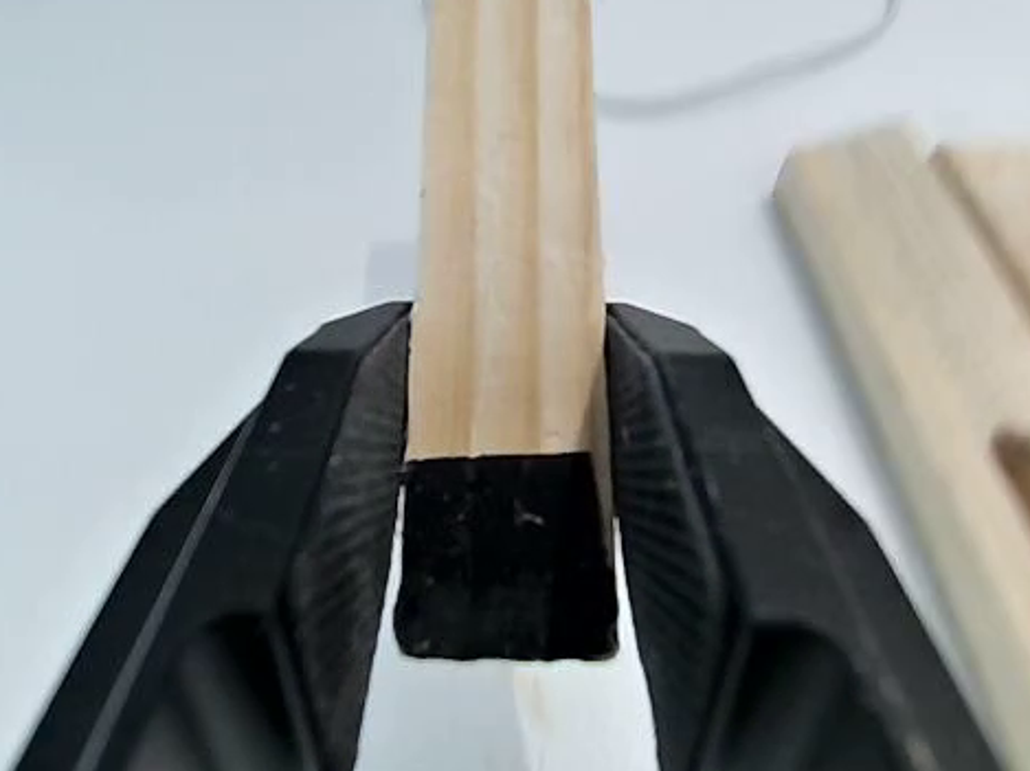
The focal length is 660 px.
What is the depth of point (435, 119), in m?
0.109
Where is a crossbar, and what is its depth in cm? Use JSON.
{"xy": [508, 132], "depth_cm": 10.7}
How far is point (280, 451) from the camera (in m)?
0.064
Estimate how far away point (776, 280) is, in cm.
20.4
